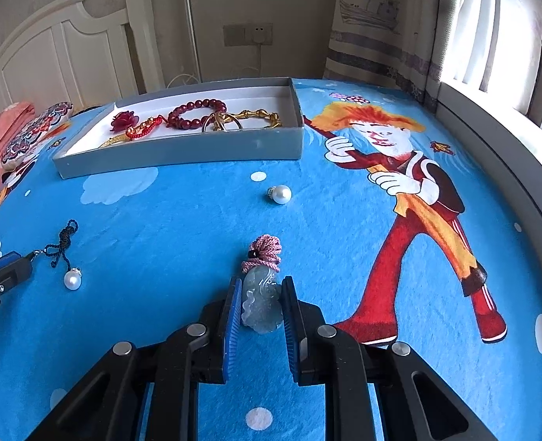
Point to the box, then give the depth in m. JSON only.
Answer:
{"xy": [182, 155], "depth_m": 0.204}

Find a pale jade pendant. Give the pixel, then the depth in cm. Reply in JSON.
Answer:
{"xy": [262, 300], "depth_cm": 11.6}

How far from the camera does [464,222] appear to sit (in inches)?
6.31

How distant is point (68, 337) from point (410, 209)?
26.6 cm

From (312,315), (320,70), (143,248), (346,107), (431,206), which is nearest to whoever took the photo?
(312,315)

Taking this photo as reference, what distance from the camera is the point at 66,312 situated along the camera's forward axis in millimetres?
114

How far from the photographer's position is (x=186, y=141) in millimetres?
193

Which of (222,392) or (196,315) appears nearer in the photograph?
(222,392)

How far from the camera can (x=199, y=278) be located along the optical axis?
0.136 meters

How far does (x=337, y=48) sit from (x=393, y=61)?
151 mm

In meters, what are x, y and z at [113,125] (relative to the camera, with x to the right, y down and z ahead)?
(-0.220, -0.136, 0.271)

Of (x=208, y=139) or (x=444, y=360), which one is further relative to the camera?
(x=208, y=139)

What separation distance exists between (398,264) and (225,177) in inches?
5.79

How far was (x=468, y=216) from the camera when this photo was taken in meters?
0.165

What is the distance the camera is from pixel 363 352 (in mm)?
71

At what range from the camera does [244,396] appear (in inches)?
3.65

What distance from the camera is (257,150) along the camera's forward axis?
0.202 metres

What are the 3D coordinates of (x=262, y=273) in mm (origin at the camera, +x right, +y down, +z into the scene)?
(-4, 27, 123)

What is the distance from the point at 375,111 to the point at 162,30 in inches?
33.71

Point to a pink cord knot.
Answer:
[265, 251]
